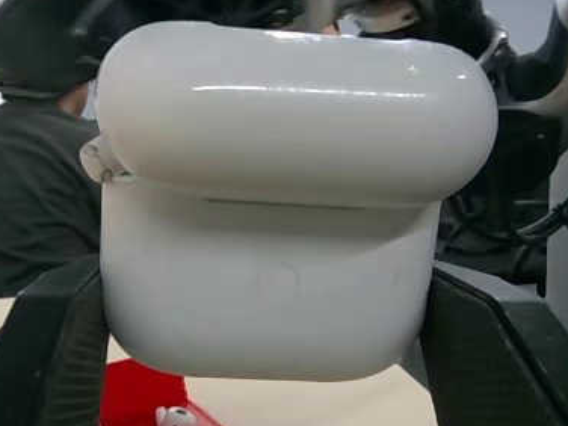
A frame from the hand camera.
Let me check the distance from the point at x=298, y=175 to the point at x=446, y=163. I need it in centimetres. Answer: Approximately 1.9 centimetres.
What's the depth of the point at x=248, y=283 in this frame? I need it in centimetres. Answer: Looks like 8.6 centimetres.
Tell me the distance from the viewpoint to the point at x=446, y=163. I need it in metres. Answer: Looks like 0.079 metres.
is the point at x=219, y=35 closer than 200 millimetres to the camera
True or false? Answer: true
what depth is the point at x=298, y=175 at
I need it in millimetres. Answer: Its depth is about 77 millimetres.
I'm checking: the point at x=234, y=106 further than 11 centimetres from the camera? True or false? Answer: false
